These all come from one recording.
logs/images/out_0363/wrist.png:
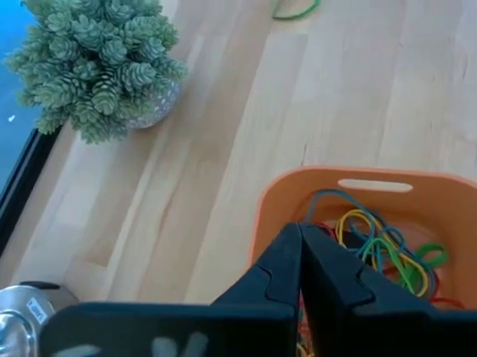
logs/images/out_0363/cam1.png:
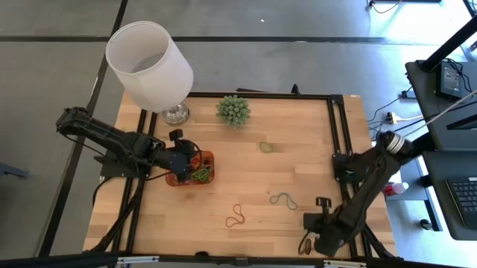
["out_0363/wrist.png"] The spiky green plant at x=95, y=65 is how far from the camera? 0.269m.
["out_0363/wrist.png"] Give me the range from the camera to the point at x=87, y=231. 0.350m.
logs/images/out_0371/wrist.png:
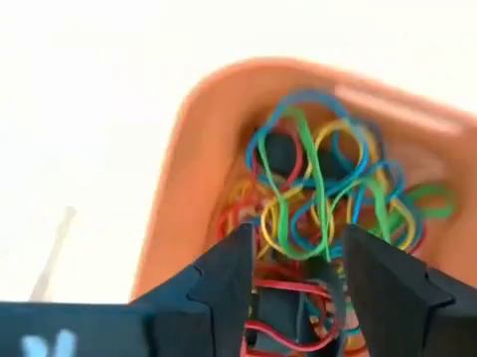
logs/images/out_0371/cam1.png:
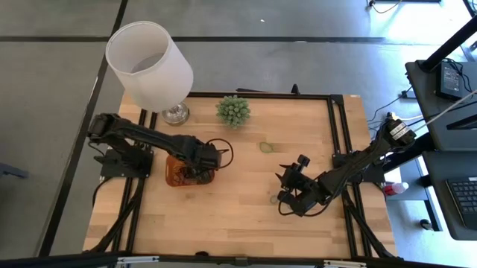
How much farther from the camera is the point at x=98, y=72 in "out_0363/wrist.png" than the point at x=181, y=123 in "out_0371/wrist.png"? 0.160m.
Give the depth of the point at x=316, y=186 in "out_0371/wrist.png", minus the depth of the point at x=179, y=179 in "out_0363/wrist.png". -0.178m.
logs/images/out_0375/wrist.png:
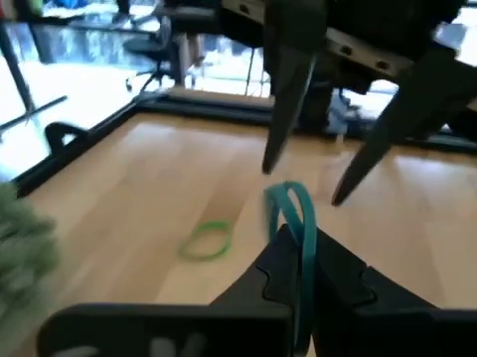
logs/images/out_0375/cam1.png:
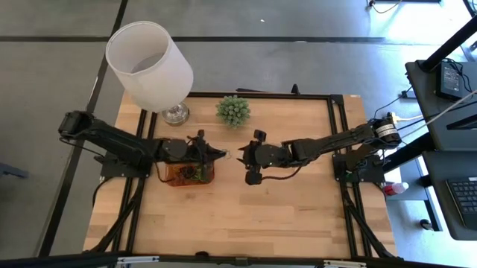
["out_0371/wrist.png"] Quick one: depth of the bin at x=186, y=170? 0.131m.
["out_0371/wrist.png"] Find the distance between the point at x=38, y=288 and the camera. 0.246m.
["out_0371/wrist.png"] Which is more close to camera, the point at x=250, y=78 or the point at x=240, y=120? The point at x=250, y=78.
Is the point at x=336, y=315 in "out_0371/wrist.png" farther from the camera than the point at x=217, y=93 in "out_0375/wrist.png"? Nope.
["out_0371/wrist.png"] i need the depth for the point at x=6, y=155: 0.228m.
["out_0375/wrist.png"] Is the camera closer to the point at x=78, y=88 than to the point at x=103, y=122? Nope.
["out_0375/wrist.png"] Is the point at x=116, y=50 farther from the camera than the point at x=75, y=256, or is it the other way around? The point at x=116, y=50.
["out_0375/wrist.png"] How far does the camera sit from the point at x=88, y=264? 0.350m.
